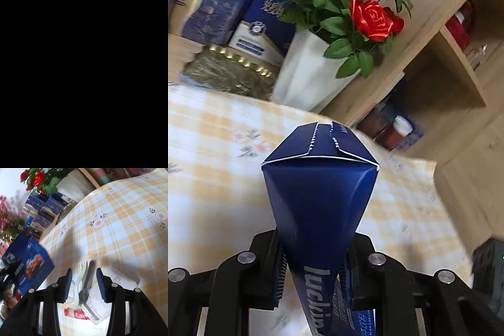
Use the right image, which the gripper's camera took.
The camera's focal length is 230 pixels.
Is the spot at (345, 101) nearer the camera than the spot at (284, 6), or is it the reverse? Between the spot at (345, 101) and the spot at (284, 6), the one that comes first in depth is the spot at (284, 6).
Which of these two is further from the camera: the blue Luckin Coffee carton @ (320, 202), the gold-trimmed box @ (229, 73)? Looking at the blue Luckin Coffee carton @ (320, 202) and the gold-trimmed box @ (229, 73), the one further back is the gold-trimmed box.
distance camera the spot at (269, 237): The scene depth at the spot at (269, 237) is 9.5 cm.
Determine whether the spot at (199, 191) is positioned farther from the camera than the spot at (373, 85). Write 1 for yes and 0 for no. 0
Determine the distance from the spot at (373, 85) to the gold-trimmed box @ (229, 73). The vector from the spot at (373, 85) to the gold-trimmed box @ (229, 73) has a length of 32.8 cm.
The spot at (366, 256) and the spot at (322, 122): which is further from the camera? From the camera's viewpoint, the farther of the spot at (366, 256) and the spot at (322, 122) is the spot at (322, 122).
